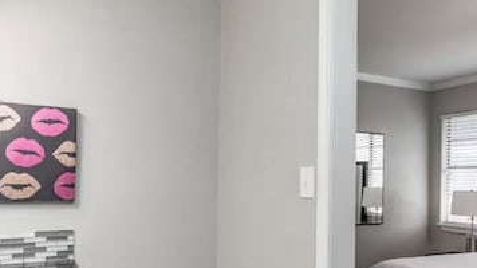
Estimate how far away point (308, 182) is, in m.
1.646
